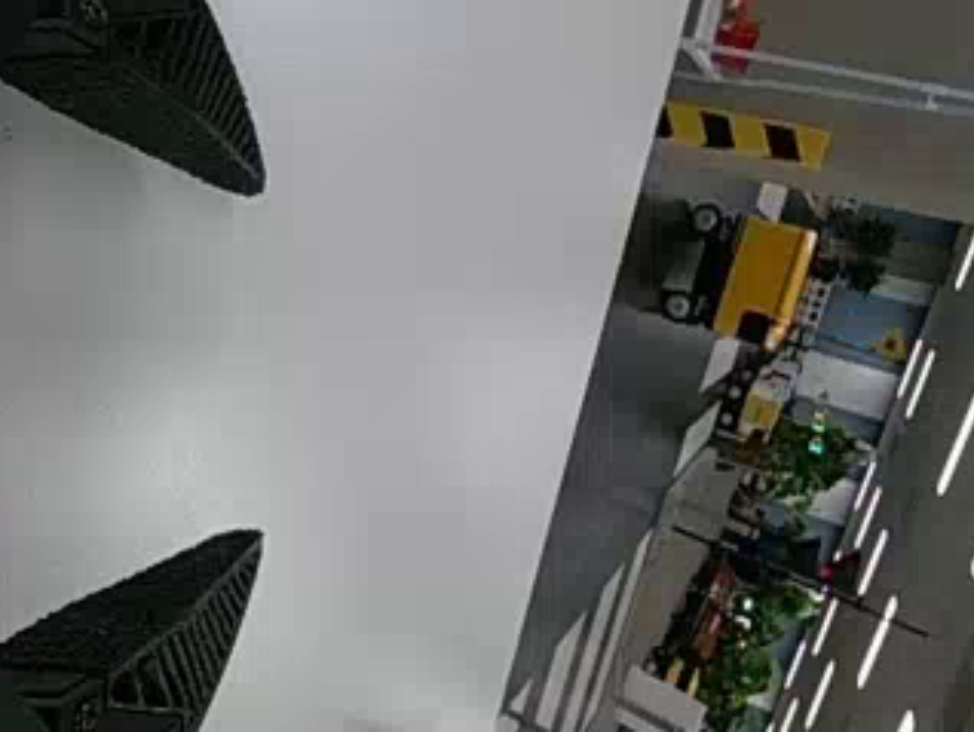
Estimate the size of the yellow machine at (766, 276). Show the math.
Real span ≈ 67.8 cm
Edges: (747, 337), (784, 223)
Span in pixels = sqrt((784 - 747)^2 + (337 - 223)^2) = 120 px
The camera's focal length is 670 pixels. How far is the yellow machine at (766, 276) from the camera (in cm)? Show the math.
Depth = focal length * real span / span in pixels = 670 * 67.8 / 120 = 378.6 cm
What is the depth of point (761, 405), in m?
8.349
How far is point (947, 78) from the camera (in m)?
1.687
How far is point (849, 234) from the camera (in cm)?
1061.1
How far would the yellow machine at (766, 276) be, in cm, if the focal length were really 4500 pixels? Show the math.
Depth = focal length * real span / span in pixels = 4500 * 67.8 / 120 = 2542.5 cm
